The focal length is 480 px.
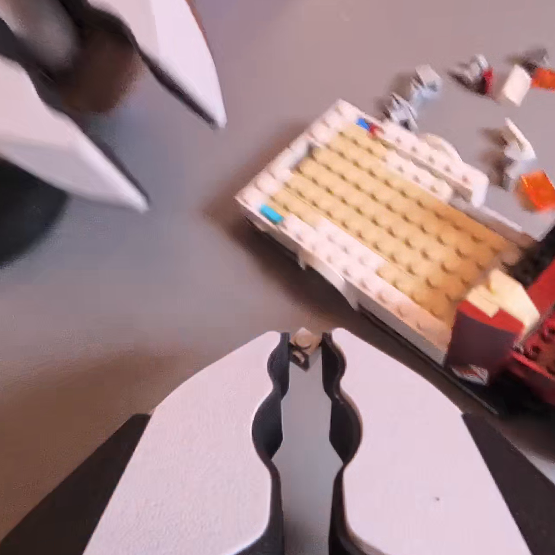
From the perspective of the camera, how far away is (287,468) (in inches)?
6.49

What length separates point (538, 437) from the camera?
15.0 cm

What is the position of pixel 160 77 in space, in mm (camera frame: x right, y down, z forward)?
(-31, -52, 146)

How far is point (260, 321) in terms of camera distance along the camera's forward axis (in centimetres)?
19.9

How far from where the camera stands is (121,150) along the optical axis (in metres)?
0.269

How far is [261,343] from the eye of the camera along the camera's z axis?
0.117m

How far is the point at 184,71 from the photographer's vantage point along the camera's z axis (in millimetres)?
143

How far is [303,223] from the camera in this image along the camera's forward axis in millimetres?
191

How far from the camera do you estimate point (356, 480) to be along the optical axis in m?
0.075

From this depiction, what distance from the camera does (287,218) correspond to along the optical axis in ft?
0.640
